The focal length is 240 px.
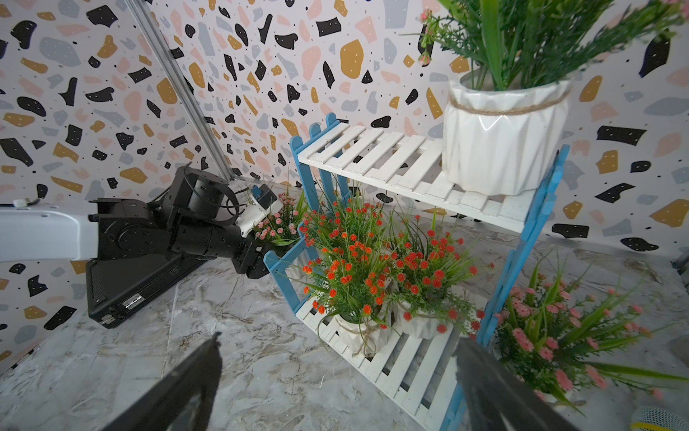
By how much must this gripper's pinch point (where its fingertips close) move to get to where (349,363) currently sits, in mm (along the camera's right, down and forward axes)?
(16, 179, 301)

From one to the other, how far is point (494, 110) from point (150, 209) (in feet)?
1.332

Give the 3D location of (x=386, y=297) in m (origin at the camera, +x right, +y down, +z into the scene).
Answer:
(0.059, 0.099, 0.303)

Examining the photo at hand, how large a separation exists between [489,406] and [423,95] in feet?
1.623

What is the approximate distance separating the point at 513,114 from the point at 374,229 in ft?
0.715

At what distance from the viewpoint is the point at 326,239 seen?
37.4cm

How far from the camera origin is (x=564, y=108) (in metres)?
0.174

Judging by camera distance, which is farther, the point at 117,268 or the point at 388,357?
the point at 117,268

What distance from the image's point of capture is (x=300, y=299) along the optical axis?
0.492 meters

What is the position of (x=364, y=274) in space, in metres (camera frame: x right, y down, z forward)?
(0.033, 0.077, 0.325)

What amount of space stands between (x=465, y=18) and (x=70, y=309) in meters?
0.977

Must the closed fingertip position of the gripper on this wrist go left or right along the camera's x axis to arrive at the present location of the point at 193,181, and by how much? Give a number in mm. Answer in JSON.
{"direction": "left", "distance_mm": 208}

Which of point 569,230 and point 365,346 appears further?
point 569,230

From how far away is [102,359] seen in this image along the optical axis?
47.9 centimetres

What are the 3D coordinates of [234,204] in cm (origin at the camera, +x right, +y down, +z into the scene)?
(-17.1, -1.4, 39.5)

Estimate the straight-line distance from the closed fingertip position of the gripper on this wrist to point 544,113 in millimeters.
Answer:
199

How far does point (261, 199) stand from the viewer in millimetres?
426

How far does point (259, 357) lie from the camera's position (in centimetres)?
42.9

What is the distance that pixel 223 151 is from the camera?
880 mm

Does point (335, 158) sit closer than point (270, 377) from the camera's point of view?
Yes

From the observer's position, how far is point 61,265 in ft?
1.956

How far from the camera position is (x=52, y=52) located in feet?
1.732

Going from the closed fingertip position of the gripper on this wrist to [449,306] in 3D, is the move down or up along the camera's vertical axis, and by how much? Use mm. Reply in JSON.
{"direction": "down", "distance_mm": 59}

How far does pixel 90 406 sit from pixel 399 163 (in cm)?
63.9

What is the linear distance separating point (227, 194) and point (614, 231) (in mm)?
702

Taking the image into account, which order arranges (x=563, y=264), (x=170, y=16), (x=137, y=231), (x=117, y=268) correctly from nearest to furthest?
(x=137, y=231)
(x=563, y=264)
(x=117, y=268)
(x=170, y=16)

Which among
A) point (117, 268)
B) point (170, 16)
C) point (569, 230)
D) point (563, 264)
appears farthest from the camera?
point (170, 16)
